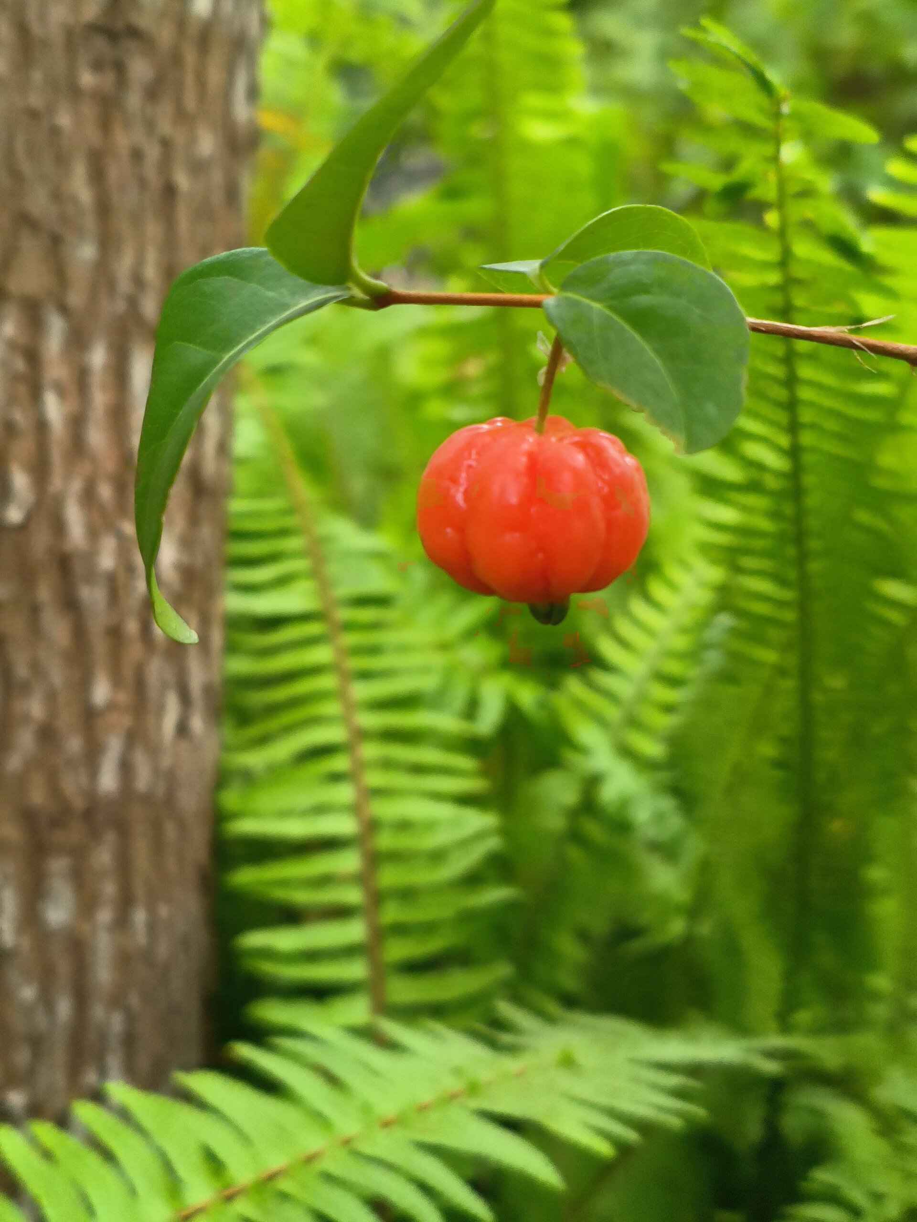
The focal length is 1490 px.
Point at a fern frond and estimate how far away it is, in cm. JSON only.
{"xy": [346, 770], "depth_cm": 35.7}
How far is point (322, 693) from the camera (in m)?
0.375
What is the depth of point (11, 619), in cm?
30.0
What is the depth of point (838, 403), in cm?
27.6
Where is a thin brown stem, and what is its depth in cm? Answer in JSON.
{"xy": [346, 704], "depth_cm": 36.3}
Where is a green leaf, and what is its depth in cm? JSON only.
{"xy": [197, 368], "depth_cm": 15.0}
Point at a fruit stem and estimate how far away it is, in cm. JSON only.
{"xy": [549, 383], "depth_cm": 16.3}
